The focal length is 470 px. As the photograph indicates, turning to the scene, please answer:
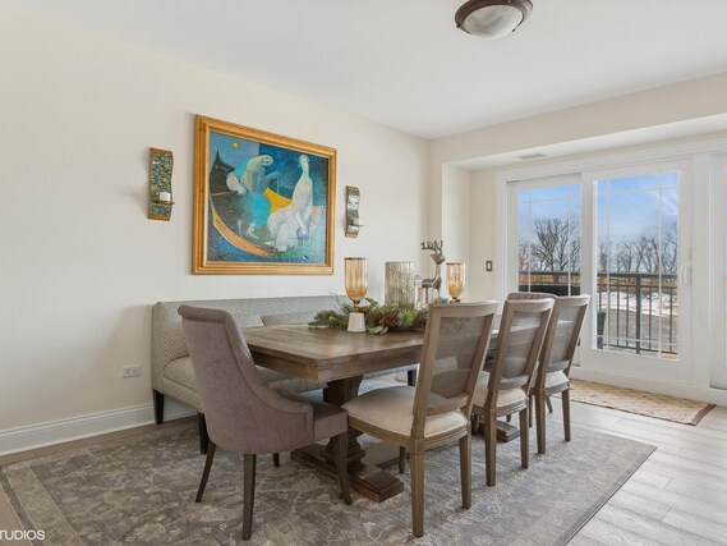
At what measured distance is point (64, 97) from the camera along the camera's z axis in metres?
2.78

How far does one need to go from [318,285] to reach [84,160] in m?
2.07

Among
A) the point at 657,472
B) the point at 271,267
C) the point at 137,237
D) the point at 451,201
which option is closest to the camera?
the point at 657,472

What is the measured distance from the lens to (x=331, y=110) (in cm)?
428

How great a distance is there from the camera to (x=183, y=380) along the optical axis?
2.79m

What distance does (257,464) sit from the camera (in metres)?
2.50

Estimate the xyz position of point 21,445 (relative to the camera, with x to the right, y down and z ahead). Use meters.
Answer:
(-1.99, 1.00, 2.64)

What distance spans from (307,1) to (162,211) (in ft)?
5.35

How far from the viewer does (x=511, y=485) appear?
7.62ft

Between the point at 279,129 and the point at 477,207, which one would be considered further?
the point at 477,207

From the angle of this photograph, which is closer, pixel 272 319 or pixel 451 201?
pixel 272 319

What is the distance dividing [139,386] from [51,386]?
525 millimetres

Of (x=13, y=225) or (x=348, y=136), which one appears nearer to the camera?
(x=13, y=225)

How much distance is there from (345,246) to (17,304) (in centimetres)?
261

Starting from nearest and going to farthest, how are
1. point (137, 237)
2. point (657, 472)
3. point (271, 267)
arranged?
point (657, 472)
point (137, 237)
point (271, 267)

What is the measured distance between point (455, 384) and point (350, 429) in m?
0.62

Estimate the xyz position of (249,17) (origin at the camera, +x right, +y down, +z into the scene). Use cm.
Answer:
(-67, -150, 272)

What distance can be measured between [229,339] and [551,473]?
183 centimetres

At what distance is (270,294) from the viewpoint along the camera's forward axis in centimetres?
385

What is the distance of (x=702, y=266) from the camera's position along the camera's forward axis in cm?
400

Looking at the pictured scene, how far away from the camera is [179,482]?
89.6 inches

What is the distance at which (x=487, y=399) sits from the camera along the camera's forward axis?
7.54 feet

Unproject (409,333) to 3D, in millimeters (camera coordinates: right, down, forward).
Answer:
(240, 316, 2464)
